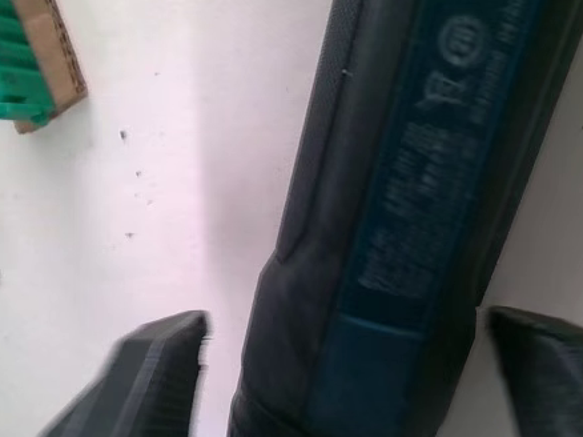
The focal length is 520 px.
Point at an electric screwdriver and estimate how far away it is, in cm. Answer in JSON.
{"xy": [441, 72], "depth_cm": 6.7}
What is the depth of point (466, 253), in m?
0.075
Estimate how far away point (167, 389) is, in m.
0.079
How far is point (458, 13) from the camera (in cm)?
6.5
